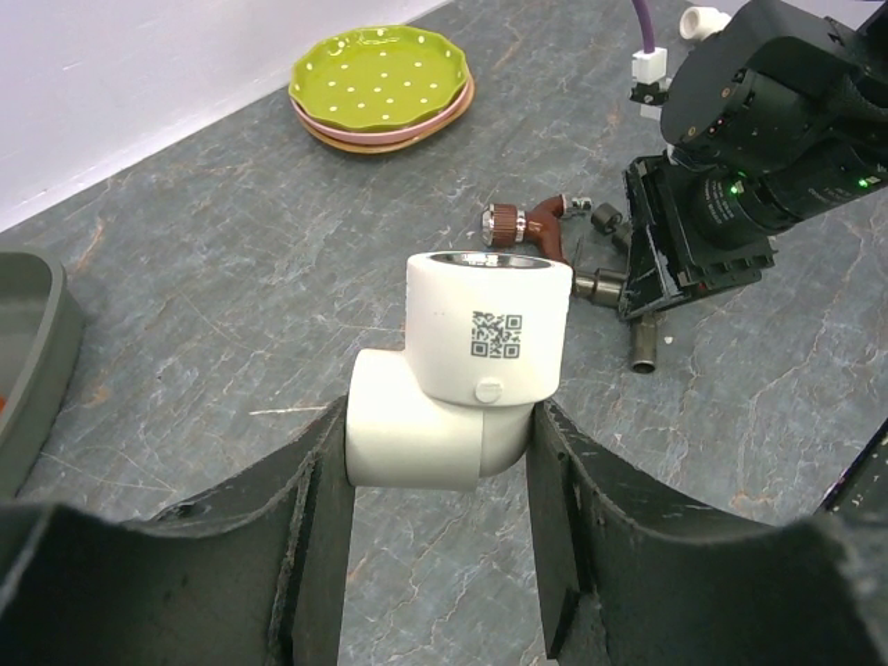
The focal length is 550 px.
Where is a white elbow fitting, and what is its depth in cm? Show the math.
Location: (439, 408)
Endpoints: (357, 360), (557, 385)
Apparent size = √((557 - 357)² + (385 - 360)²) = 202 px
Real size ≈ 4.7 cm
Distance from the camera = focal length × real size / apparent size = 550 × 4.7 / 202 = 12.8 cm
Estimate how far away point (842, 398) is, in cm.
40.4
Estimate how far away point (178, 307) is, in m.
0.492
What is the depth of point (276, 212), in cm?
55.0
